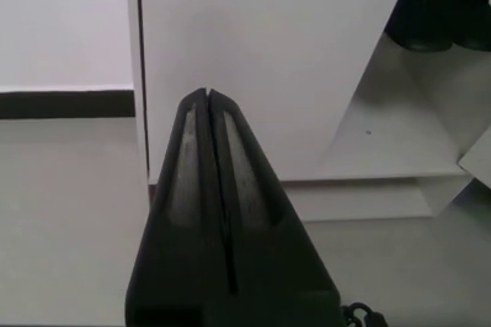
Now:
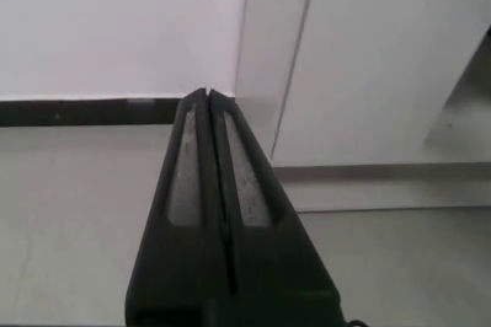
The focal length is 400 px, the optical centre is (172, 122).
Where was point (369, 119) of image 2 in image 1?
hidden
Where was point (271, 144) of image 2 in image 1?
[137, 160]
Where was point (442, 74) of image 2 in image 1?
[327, 86]
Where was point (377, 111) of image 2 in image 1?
[254, 126]
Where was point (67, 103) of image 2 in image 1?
out of view
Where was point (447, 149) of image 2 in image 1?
[357, 161]
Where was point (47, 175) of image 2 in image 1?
out of view
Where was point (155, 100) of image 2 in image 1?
[50, 94]
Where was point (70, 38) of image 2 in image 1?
out of view
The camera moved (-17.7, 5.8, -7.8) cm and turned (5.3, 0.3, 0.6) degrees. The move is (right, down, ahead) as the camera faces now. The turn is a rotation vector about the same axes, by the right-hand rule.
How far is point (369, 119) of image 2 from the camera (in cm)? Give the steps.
In image 1: hidden, so can't triangulate
Depth by eye ~ 51.8 cm
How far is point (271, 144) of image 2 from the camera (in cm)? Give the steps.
In image 1: (137, 160)
Lens distortion: small
Without the rotation = (137, 160) rotated by (-5.3, -0.3, -0.6) degrees = (135, 198)
Disparity in x = 135 - 271 = -136 px
Pixels from centre = 135 - 172 = -37 px
Depth = (focal length * move right - pixels from centre * move ahead) / disparity = (400 * (-17.7) - (-37) * (-7.8)) / (-136) = (-7080 - 288.6) / (-136) = -7368.6 / (-136) = 54.2 cm
